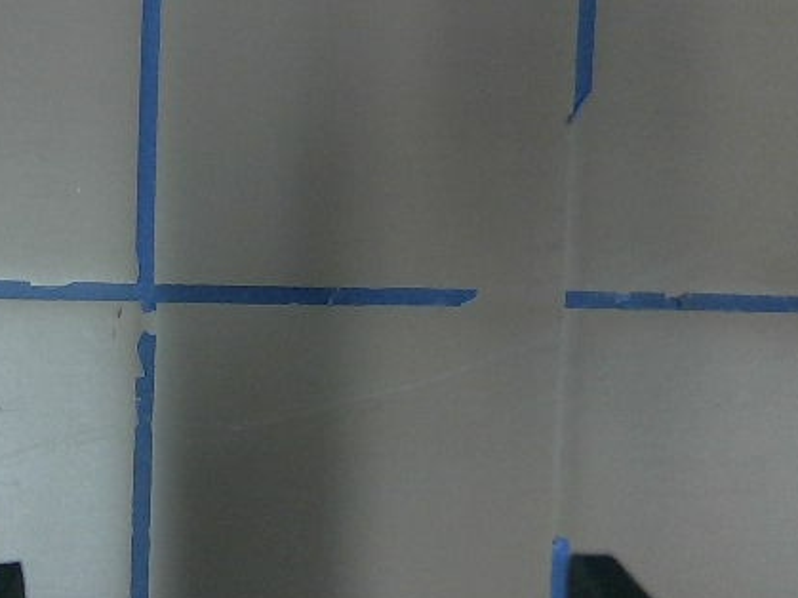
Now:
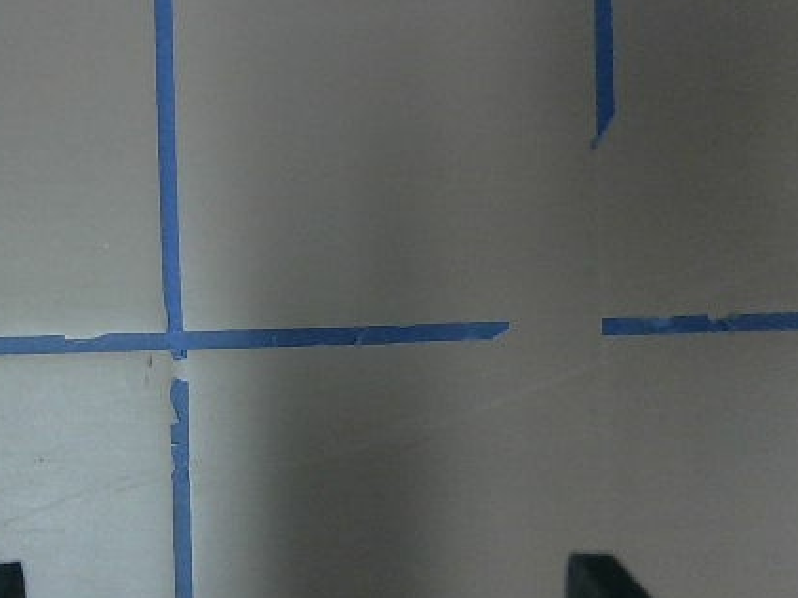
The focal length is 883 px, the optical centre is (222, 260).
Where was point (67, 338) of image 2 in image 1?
[34, 284]
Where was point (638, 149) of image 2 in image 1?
[612, 128]
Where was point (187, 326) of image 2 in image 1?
[158, 278]
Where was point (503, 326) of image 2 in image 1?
[471, 294]
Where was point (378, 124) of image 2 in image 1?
[363, 85]
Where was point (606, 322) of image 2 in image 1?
[569, 295]
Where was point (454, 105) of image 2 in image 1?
[439, 72]
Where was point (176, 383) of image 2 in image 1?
[144, 336]
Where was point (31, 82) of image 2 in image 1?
[9, 15]
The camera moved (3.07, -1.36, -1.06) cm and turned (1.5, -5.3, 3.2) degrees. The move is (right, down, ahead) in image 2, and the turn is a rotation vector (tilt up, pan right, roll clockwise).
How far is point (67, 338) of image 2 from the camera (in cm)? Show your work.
In image 1: (34, 284)
Lens distortion: small
Corrected for the turn = (34, 284) rotated by (-1.5, 5.3, -3.2) degrees = (120, 315)
Parallax in x = 120 - 67 = 53 px
Pixels from centre = 120 - 222 = -102 px
Depth = (focal length * move right - pixels from centre * move ahead) / parallax = (883 * 3.07 - (-102) * (-1.06)) / 53 = (2710.81 - 108.12) / 53 = 2602.69 / 53 = 49.1 cm
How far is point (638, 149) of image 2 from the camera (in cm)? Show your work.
In image 1: (612, 128)
Lens distortion: small
Corrected for the turn = (612, 128) rotated by (-1.5, 5.3, -3.2) degrees = (704, 121)
Parallax in x = 704 - 638 = 66 px
Pixels from centre = 704 - 222 = 482 px
Depth = (focal length * move right - pixels from centre * move ahead) / parallax = (883 * 3.07 - 482 * (-1.06)) / 66 = (2710.81 - (-510.92)) / 66 = 3221.73 / 66 = 48.8 cm
